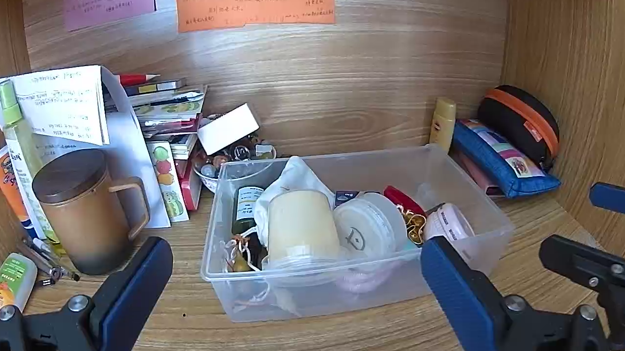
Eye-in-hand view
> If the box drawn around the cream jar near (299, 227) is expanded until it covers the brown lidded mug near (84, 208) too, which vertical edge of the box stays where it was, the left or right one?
right
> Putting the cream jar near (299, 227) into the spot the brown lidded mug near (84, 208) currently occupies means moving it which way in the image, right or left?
left
